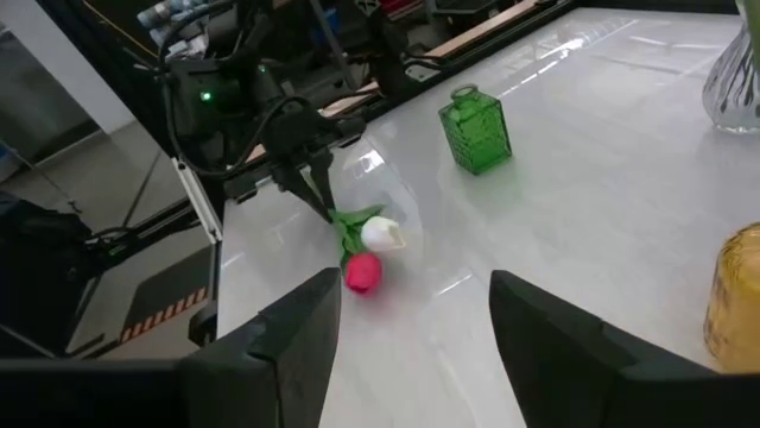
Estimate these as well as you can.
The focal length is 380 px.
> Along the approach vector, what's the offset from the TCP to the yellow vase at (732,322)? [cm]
around 6.3 centimetres
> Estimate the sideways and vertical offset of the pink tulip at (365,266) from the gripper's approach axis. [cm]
2.6 centimetres to the left, then 10.8 centimetres down
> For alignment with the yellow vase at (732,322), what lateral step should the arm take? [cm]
16.3 centimetres to the right
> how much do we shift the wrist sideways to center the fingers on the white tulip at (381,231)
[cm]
1.1 centimetres to the left
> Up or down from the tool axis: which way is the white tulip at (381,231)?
down
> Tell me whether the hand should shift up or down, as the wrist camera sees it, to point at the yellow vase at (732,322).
down
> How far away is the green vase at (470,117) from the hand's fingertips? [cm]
around 32.4 centimetres
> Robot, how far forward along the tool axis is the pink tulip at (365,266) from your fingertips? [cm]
around 21.0 centimetres
